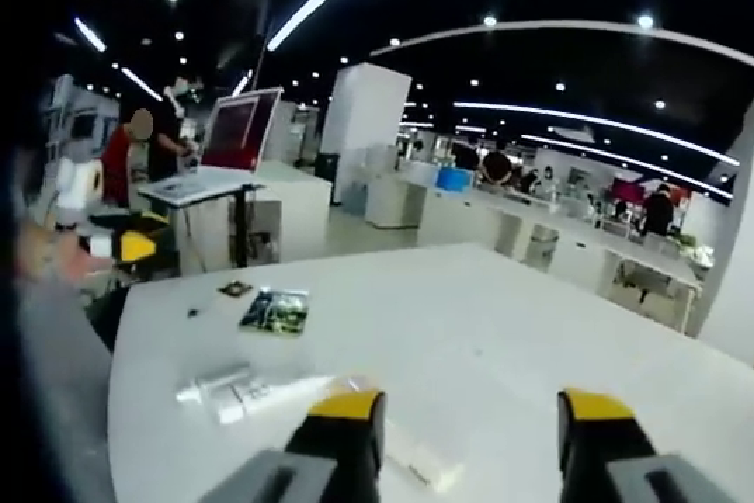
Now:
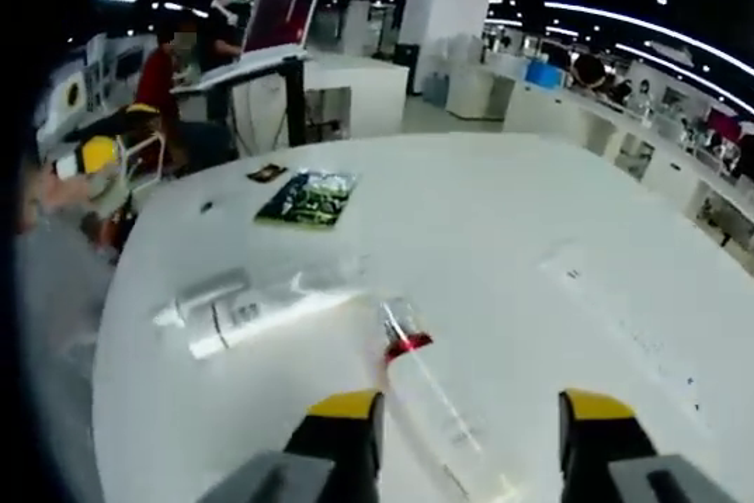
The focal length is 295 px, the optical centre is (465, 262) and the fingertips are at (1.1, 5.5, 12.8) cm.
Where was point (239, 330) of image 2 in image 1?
[257, 403]
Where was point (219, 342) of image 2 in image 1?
[242, 411]
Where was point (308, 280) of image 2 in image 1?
[295, 372]
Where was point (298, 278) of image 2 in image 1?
[287, 371]
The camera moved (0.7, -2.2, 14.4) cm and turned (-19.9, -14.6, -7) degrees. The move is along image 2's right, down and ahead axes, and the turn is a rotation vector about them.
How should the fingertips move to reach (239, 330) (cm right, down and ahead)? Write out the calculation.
Same point in image 1: (257, 403)
Lens distortion: too large to triangulate
Depth ≈ 17.5 cm
Right of the camera ≈ -17.6 cm
Down from the camera ≈ 5.3 cm
From the fingertips = (right, down, depth) - fingertips = (-17.6, 5.3, 17.5) - (1.1, 5.5, 12.8) = (-18.7, -0.2, 4.7) cm
Would closing now pinch that exact spot? no
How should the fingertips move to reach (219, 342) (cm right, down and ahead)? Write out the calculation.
Same point in image 1: (242, 411)
Lens distortion: too large to triangulate
Depth ≈ 16.3 cm
Right of the camera ≈ -19.1 cm
Down from the camera ≈ 6.2 cm
From the fingertips = (right, down, depth) - fingertips = (-19.1, 6.2, 16.3) - (1.1, 5.5, 12.8) = (-20.2, 0.7, 3.5) cm
Would closing now pinch that exact spot? no
